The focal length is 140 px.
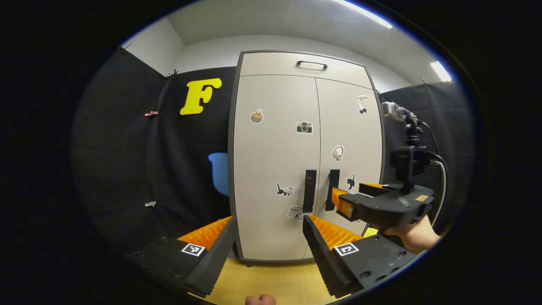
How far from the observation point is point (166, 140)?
67.5 cm

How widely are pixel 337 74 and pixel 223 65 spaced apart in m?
0.839

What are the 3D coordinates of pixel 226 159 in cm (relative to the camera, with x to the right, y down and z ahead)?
(-27.5, 2.5, 76.6)

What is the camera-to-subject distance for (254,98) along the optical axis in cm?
38.1

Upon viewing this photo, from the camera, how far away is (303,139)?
390mm

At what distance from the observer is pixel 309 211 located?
0.364 metres

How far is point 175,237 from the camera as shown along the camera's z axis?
2.275 feet

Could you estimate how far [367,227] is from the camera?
15.79 inches

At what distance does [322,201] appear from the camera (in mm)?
396

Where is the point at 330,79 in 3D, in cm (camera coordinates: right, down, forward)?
(20.2, -30.7, 38.4)

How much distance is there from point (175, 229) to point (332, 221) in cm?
110.1

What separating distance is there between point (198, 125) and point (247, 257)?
0.857 meters

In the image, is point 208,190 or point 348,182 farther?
point 208,190

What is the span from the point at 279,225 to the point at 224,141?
605 mm

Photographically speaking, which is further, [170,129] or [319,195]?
[170,129]

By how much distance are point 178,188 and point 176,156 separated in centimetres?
23.7

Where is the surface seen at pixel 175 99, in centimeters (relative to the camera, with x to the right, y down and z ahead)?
(-67.9, -43.3, 68.2)

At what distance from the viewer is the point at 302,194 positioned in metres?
0.396

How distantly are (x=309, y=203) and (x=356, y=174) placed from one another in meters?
0.195

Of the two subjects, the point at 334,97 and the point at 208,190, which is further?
the point at 208,190

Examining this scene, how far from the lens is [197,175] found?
0.756m
